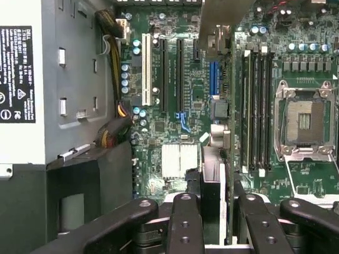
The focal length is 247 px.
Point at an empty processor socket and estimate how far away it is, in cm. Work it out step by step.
Pixel: (304, 120)
Edge pixels: (303, 158), (305, 87)
Apparent span = sqrt((305 - 303)^2 + (158 - 87)^2) = 71 px
True span ≈ 8.8 cm
Depth = focal length * true span / apparent span = 247 * 8.8 / 71 = 30.6 cm
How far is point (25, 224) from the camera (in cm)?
16.6
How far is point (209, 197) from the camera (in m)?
0.117
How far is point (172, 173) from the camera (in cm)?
30.7
